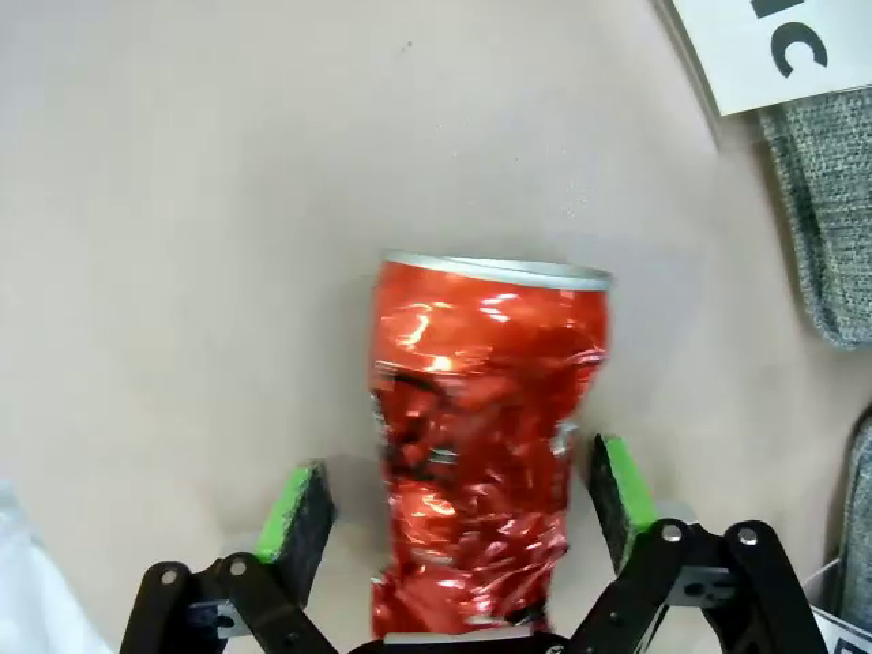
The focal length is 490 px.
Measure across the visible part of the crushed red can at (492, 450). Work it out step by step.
Physical size: about 4.2 cm
Endpoints: (383, 444), (571, 456)
Size in pixels = sqrt((571 - 383)^2 + (456 - 444)^2) = 188 px
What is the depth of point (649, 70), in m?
0.12
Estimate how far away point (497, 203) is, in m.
0.13
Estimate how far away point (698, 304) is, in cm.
13.3
